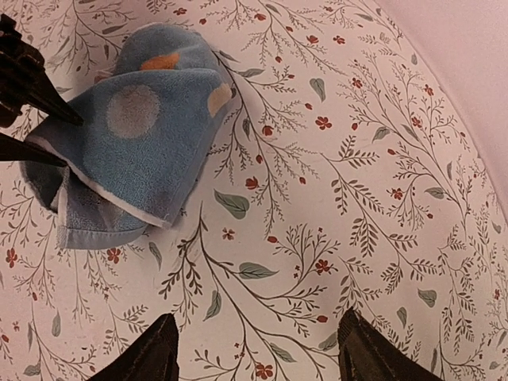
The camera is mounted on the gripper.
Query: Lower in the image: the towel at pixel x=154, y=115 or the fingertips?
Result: The fingertips
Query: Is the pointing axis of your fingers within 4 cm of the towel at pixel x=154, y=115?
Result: No
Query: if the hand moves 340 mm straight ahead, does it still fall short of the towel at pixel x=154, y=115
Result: No
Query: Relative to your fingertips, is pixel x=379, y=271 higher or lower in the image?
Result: Higher
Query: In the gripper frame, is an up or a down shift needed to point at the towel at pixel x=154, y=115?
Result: Up
